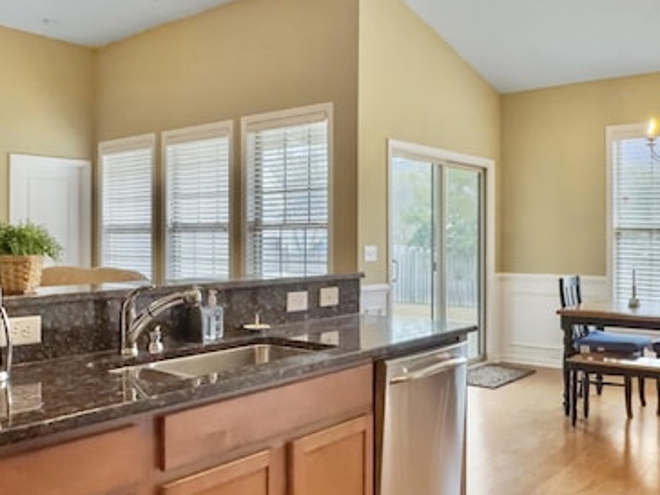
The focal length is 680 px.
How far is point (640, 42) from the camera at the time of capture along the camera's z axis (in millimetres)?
5703

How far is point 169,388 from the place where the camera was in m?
1.71

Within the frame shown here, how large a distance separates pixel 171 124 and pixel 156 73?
0.54m

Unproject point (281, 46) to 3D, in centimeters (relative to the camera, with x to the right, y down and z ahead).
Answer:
(-38, -159, 545)

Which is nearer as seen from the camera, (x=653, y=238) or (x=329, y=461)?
(x=329, y=461)

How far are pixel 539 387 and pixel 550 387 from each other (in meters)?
0.09

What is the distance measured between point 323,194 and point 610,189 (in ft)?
9.67

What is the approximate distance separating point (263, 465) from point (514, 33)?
4.94 m

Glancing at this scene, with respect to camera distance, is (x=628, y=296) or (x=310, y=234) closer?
(x=310, y=234)

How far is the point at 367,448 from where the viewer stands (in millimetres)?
2333

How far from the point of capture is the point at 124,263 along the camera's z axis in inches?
271

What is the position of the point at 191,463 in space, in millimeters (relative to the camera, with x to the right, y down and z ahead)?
(-357, 558, 1737)

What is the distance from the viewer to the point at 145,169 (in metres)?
6.61

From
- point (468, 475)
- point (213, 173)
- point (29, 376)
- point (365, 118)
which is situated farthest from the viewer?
point (213, 173)

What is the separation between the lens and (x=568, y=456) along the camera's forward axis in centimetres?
396

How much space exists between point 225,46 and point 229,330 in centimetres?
381

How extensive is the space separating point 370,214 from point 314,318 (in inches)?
83.1

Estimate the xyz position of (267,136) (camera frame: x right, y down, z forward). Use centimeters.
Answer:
(-51, -90, 559)

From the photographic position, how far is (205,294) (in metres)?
2.60

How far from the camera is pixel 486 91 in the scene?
679 centimetres

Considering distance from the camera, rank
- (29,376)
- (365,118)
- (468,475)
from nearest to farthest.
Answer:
(29,376) → (468,475) → (365,118)

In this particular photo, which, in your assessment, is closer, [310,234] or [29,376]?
[29,376]

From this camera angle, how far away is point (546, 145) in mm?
6798
